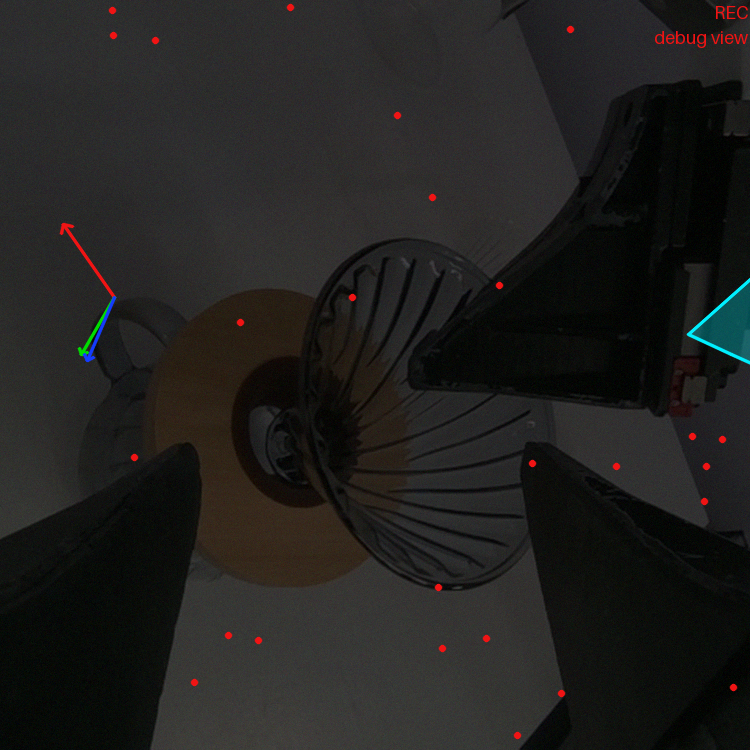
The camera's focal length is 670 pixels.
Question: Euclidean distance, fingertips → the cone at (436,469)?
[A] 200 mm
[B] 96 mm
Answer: B

